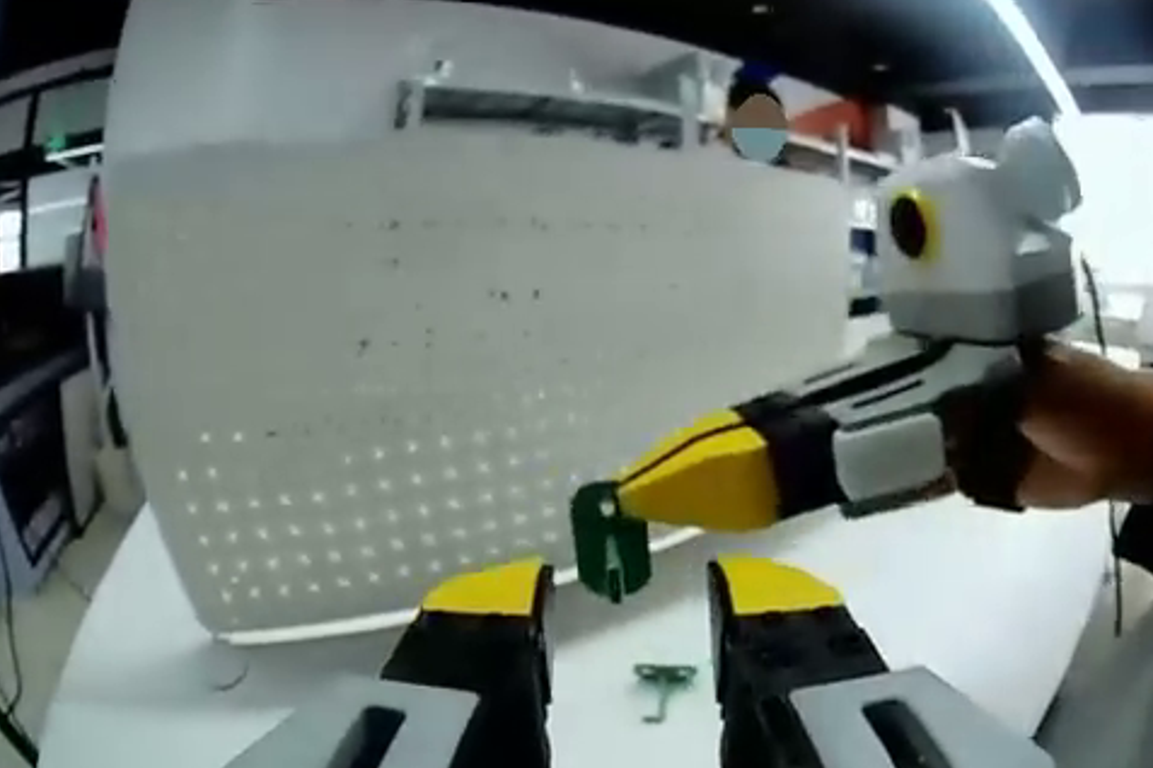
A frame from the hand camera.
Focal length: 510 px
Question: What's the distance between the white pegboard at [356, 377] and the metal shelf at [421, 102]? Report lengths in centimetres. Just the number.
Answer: 202.3

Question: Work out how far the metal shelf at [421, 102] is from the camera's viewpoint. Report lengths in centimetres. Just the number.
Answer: 194.0

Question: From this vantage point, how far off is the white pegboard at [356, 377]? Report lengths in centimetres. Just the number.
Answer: 31.0

